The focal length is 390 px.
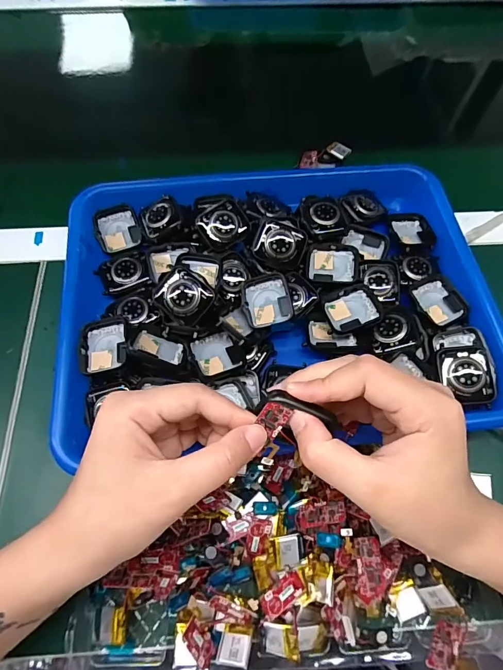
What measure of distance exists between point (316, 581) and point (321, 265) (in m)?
0.23

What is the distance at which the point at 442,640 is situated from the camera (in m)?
0.23

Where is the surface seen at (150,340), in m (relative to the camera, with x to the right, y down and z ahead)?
(-0.075, 0.004, 0.290)

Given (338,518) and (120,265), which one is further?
(120,265)

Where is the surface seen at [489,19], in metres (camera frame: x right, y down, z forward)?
(0.355, -0.470, 0.584)

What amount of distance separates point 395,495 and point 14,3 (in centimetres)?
77.6

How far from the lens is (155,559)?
236 millimetres

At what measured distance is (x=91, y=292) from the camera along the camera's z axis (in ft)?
1.02

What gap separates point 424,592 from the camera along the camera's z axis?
0.24 metres

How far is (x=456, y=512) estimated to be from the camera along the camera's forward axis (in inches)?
7.31

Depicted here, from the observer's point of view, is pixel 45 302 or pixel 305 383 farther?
pixel 45 302

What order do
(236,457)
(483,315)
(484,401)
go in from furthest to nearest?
(483,315)
(484,401)
(236,457)

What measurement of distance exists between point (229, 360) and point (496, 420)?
18.9 centimetres

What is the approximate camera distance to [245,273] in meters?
0.32

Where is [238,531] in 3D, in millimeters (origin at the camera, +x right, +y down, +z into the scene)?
(-8, 125, 248)

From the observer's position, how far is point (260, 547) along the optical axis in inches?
9.75

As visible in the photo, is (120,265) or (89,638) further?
(120,265)

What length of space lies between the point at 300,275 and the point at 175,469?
0.19 metres

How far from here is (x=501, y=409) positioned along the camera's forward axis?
269 mm

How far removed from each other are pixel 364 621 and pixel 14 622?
19.7cm

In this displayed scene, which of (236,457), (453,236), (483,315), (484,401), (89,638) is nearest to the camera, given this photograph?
(236,457)

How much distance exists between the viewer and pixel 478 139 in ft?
5.64

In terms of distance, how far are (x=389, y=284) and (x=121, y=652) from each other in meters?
0.31
